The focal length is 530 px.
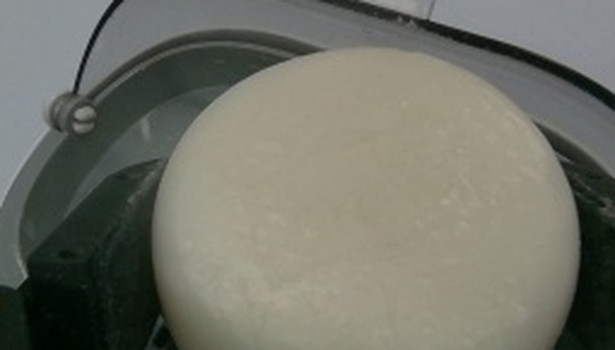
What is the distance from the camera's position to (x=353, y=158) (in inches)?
3.02

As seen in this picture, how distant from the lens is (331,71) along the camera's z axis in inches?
3.32

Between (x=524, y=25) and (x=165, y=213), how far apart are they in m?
0.14

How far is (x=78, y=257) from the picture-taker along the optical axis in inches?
2.63

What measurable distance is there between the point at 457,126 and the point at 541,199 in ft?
0.05

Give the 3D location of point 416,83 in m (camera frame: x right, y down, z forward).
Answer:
(0.017, -0.014, 0.082)

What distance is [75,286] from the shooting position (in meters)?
0.07

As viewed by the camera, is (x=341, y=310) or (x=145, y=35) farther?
(x=145, y=35)

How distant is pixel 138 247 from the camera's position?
0.259ft

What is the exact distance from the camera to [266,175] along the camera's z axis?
0.08 meters

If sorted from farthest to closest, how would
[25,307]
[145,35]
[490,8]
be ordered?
[490,8] > [145,35] > [25,307]

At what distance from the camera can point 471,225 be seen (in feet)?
0.23

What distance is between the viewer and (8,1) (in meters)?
0.22

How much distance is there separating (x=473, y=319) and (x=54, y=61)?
0.602ft

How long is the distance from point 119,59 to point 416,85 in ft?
0.25

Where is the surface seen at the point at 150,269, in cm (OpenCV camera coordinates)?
(-2.5, 1.5, 8.3)

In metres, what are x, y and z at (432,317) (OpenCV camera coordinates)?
(0.016, 0.018, 0.067)

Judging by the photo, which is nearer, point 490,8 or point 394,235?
point 394,235

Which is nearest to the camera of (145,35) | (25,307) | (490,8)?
(25,307)

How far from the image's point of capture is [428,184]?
74 mm

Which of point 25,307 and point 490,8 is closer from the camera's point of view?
point 25,307

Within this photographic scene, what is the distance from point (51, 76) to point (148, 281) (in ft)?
0.46
